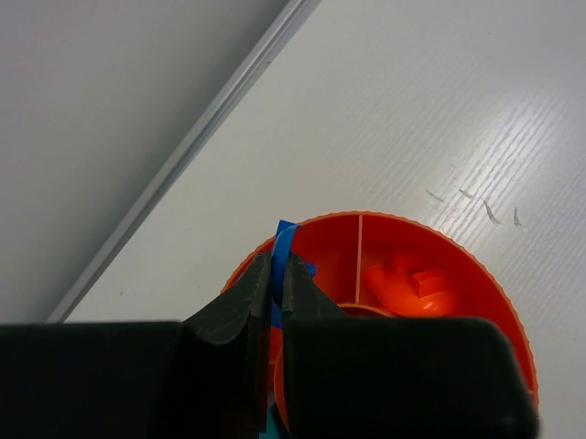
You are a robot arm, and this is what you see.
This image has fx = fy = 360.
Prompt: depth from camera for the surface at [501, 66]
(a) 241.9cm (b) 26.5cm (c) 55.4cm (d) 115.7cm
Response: (b)

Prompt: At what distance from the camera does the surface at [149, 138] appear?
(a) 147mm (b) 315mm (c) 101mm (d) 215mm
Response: (b)

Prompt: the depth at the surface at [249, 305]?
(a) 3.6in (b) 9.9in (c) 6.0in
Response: (a)

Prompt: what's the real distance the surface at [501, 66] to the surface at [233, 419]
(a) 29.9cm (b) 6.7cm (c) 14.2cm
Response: (a)

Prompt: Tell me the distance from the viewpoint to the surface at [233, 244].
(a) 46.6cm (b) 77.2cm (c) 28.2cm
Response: (c)

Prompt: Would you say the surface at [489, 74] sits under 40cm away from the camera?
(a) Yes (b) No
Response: (a)

